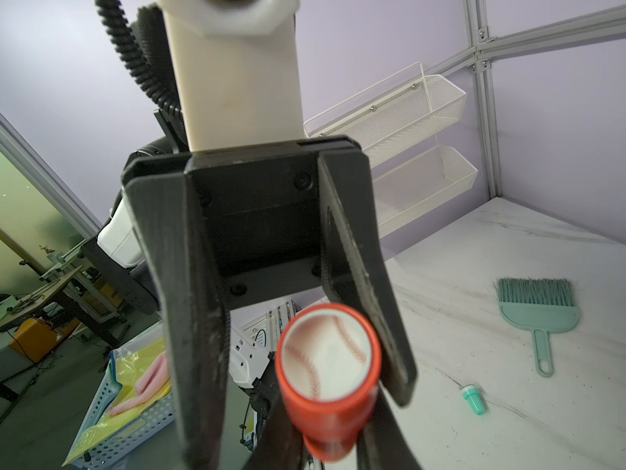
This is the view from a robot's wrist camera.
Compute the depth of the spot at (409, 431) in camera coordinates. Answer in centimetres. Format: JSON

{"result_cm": 43.9}

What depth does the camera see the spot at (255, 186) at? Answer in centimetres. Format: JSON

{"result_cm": 10.6}

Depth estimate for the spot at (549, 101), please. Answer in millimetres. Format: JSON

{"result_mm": 537}

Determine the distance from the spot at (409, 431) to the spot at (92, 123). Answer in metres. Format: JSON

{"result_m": 0.823}

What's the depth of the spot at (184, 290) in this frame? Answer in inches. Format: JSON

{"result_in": 2.7}

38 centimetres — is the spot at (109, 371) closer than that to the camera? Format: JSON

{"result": false}

